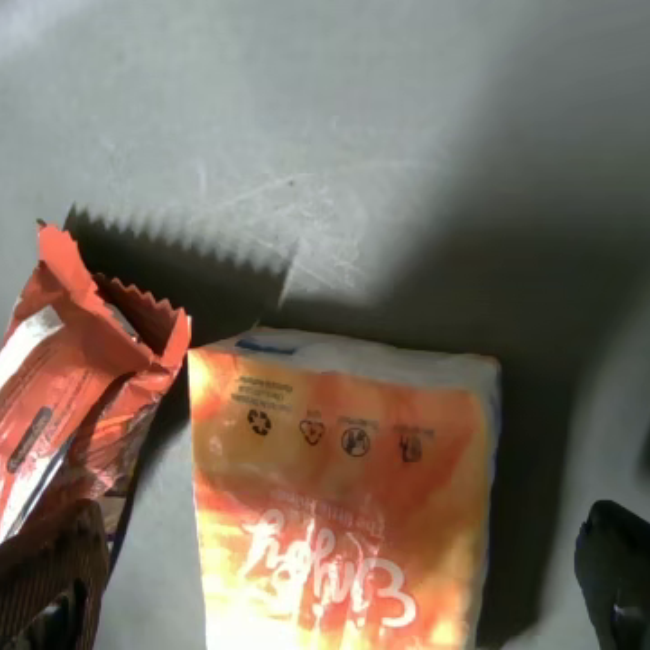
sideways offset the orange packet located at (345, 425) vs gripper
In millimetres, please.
right by 2 mm
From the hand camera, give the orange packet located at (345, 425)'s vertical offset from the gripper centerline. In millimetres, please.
up by 17 mm
